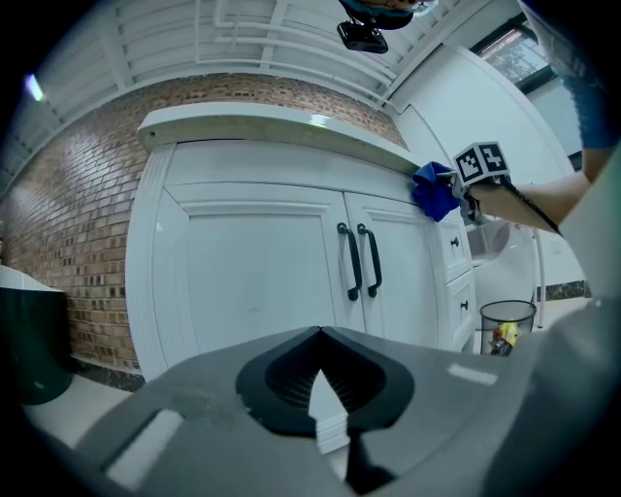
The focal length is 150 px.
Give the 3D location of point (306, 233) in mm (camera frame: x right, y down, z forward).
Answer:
(-13, -29, 210)

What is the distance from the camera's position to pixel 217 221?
0.550 feet

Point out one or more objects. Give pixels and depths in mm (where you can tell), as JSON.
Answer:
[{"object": "drawers", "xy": [456, 263]}, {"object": "cloth", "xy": [432, 191], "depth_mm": 303}, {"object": "mesh bin", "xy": [506, 325]}]

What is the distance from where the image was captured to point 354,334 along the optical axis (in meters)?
0.090

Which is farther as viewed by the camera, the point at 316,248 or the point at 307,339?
the point at 316,248

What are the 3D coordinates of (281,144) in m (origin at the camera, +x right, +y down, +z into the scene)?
(-0.058, -0.190, 0.217)

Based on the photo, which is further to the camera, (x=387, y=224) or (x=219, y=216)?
(x=387, y=224)

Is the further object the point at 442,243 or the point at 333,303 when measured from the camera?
the point at 442,243

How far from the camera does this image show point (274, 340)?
8.1 cm

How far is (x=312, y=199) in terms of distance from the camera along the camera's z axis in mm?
220

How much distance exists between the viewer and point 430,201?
316mm

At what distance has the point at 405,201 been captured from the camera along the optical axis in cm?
30.8

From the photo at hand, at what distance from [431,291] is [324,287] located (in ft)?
0.932

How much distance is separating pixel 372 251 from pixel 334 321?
119 millimetres

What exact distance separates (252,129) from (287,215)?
6.16 inches

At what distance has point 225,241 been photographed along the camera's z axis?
0.552 ft

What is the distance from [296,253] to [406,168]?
1.181 ft

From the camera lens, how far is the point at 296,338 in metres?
0.084
